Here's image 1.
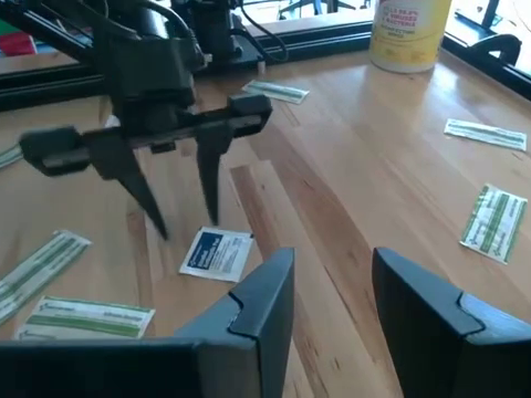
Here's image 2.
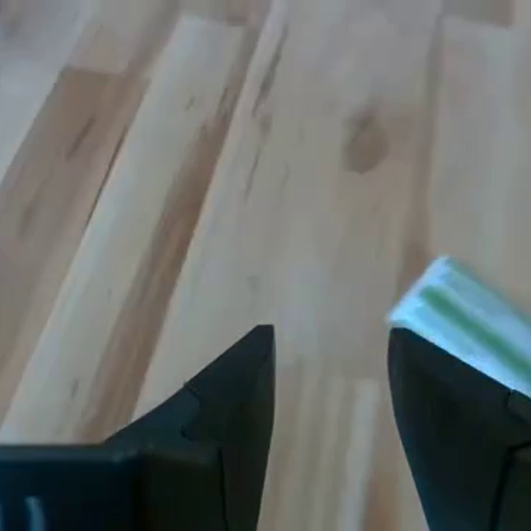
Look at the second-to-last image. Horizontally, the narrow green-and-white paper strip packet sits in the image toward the left.
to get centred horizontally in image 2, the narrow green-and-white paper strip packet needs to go left.
